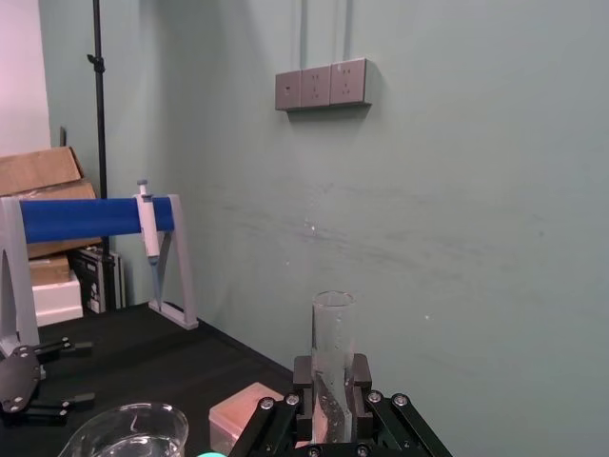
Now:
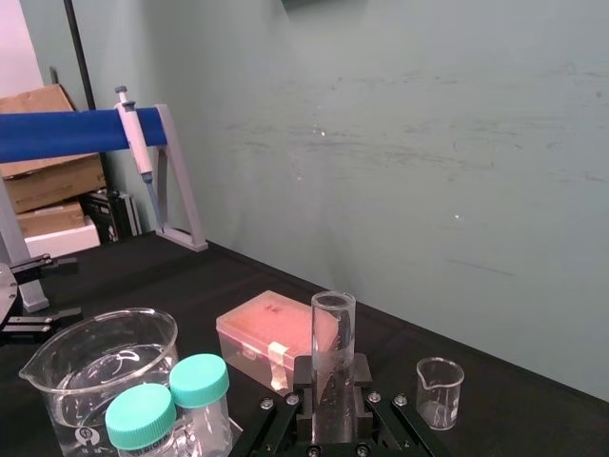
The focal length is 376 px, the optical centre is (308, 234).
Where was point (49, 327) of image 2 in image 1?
[65, 411]
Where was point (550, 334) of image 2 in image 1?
[507, 436]
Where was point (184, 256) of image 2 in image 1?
[175, 333]
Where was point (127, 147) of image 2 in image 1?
[138, 231]
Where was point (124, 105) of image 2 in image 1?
[143, 196]
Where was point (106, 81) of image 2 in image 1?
[116, 148]
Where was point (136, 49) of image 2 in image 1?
[149, 127]
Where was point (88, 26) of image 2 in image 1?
[107, 100]
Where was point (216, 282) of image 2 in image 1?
[205, 364]
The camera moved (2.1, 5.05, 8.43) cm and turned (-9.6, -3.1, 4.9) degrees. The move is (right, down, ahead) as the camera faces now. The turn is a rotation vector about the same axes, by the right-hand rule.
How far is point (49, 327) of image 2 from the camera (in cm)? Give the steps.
In image 1: (65, 411)
Lens distortion: small
With the camera's turn undone = (65, 411) rotated by (9.6, 3.1, -4.9) degrees = (119, 352)
Shift in x = 119 − 49 = 70 px
Pixels from centre = 119 − 308 = -189 px
Depth = (focal length × move right − pixels from centre × move ahead) / shift = (376 × 2.1 − (-189) × 8.43) / 70 = (789.6 − (-1593.27)) / 70 = 2382.87 / 70 = 34.0 cm
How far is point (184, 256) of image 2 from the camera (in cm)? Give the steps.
In image 1: (175, 333)
Lens distortion: small
With the camera's turn undone = (175, 333) rotated by (9.6, 3.1, -4.9) degrees = (207, 276)
Shift in x = 207 − 184 = 23 px
Pixels from centre = 207 − 308 = -101 px
Depth = (focal length × move right − pixels from centre × move ahead) / shift = (376 × 2.1 − (-101) × 8.43) / 23 = (789.6 − (-851.43)) / 23 = 1641.03 / 23 = 71.3 cm
